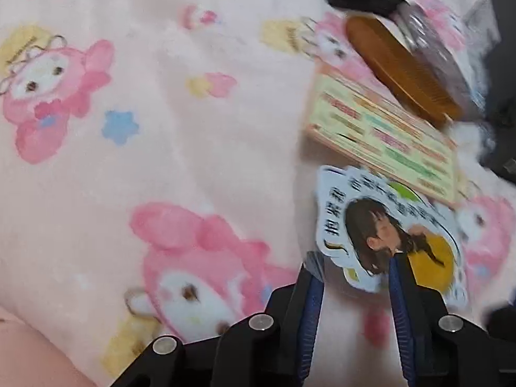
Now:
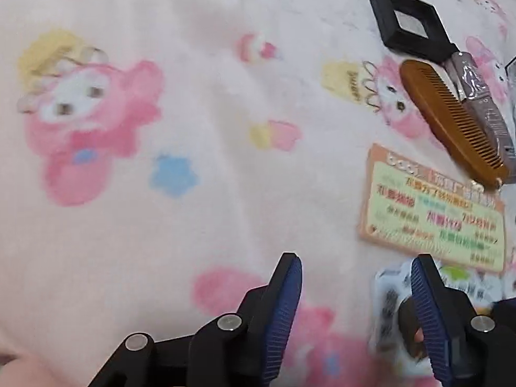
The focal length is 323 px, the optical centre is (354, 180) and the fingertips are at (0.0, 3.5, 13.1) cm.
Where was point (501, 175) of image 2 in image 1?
[452, 114]
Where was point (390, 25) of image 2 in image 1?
out of view
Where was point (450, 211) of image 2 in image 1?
[397, 133]
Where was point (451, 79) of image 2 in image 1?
[399, 30]
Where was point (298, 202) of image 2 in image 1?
[233, 139]
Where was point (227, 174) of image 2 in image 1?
[167, 121]
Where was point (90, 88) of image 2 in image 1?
[55, 68]
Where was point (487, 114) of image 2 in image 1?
[437, 59]
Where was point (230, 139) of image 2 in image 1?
[170, 92]
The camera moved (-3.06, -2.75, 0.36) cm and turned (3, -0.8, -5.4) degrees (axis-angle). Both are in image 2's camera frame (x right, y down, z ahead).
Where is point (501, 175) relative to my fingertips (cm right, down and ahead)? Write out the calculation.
Match in image 1: (452, 114)
Lens distortion: too large to triangulate
Depth by eye ≈ 22.6 cm
Right of the camera ≈ 11.1 cm
Down from the camera ≈ -0.3 cm
Offset = (right, down, depth) - fingertips = (11.1, -0.3, 22.6) - (0.0, 3.5, 13.1) = (11.1, -3.8, 9.5) cm
Between the fingers? no
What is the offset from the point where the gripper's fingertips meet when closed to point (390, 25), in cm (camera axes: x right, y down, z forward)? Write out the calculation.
Match in image 1: out of view, so can't triangulate
Depth by eye ≈ 24.3 cm
Right of the camera ≈ 2.9 cm
Down from the camera ≈ -12.8 cm
Offset = (right, down, depth) - fingertips = (2.9, -12.8, 24.3) - (0.0, 3.5, 13.1) = (2.9, -16.3, 11.2) cm
Between the fingers? no
